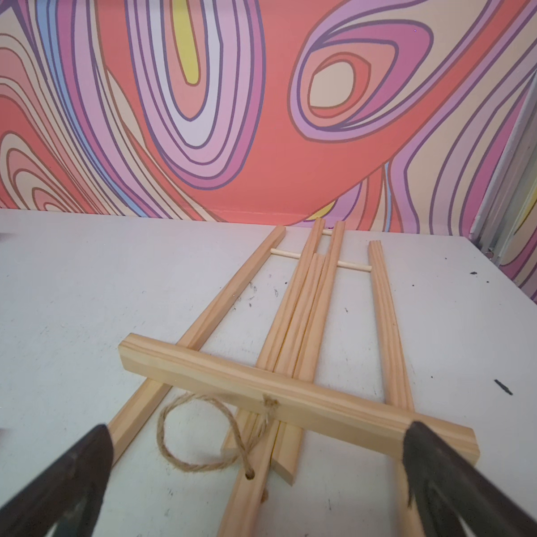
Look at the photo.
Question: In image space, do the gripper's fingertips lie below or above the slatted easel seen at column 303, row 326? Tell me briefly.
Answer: The gripper's fingertips appear below the slatted easel seen at column 303, row 326 in the image.

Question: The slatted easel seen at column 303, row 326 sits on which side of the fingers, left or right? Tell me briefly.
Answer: Right, that's it.

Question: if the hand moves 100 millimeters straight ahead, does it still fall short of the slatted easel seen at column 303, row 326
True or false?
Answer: True

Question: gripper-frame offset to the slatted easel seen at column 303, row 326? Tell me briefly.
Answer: It's 37 millimeters right, 83 millimeters down and 167 millimeters forward.

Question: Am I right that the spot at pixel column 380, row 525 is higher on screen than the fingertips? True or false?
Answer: False.

